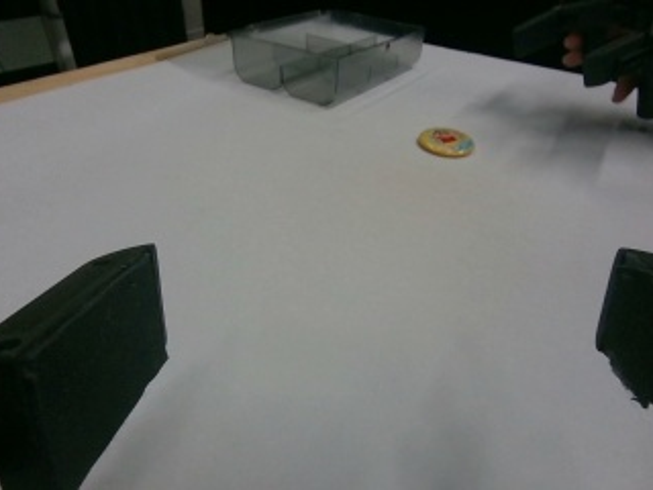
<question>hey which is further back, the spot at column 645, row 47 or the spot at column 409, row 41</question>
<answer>The spot at column 409, row 41</answer>
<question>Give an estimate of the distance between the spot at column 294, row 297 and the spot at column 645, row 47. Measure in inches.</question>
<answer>Roughly 11.6 inches</answer>
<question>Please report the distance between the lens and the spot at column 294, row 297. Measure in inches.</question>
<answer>Roughly 8.4 inches</answer>
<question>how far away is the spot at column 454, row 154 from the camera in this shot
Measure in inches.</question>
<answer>Roughly 13.2 inches</answer>
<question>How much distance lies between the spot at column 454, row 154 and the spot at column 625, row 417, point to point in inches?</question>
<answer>Roughly 8.6 inches</answer>
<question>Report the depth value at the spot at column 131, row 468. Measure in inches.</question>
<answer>Roughly 5.8 inches</answer>
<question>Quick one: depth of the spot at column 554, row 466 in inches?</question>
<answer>Roughly 6.0 inches</answer>
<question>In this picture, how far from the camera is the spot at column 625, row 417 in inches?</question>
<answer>Roughly 6.6 inches</answer>
